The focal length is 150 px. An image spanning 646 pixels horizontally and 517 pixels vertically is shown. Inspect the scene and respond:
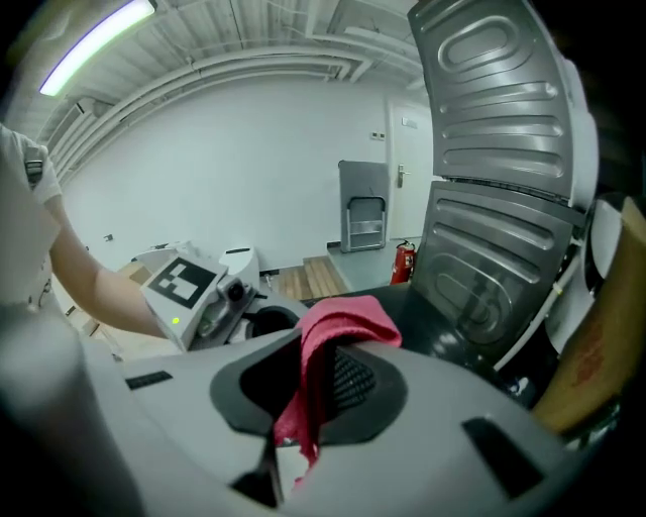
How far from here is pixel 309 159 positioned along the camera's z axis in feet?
5.170

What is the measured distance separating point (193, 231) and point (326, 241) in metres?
1.720

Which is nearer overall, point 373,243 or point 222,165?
point 222,165

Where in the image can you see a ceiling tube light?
[95,41]

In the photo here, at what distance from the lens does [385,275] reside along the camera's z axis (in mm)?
1502

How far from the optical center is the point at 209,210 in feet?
5.104

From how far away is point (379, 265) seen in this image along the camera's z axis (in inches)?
65.05

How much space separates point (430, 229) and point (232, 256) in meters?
1.741

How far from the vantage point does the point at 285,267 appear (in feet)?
6.665

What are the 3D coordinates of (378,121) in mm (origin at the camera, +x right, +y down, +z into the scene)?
(811, -1746, 1499)

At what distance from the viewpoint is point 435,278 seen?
0.533 metres

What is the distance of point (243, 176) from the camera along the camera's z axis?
1.506 meters

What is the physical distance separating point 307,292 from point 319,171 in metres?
1.395

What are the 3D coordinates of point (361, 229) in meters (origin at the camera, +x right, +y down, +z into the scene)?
(0.579, -0.341, 1.827)

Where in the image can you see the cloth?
[347,321]

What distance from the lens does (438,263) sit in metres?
0.512

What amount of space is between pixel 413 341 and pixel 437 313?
112 millimetres

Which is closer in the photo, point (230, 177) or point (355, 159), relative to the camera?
point (230, 177)

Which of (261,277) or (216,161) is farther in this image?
(261,277)
